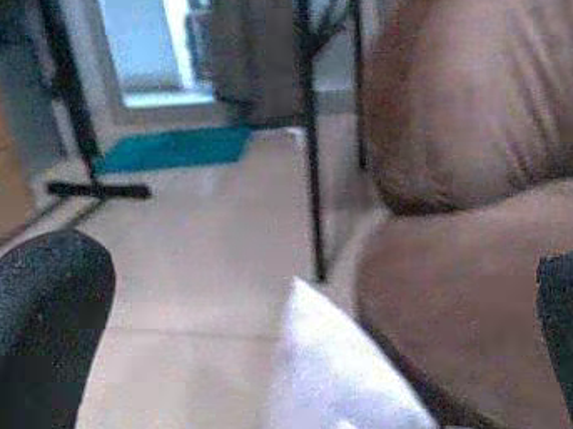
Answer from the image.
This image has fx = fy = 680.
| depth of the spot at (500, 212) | 84.6 centimeters |
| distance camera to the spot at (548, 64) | 88.4 centimeters |
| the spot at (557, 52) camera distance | 88.5 centimeters |
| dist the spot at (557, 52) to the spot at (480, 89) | 12.5 centimeters |
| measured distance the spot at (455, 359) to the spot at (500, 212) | 27.0 centimeters |
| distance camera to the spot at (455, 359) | 64.1 centimeters |
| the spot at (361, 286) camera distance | 81.5 centimeters |
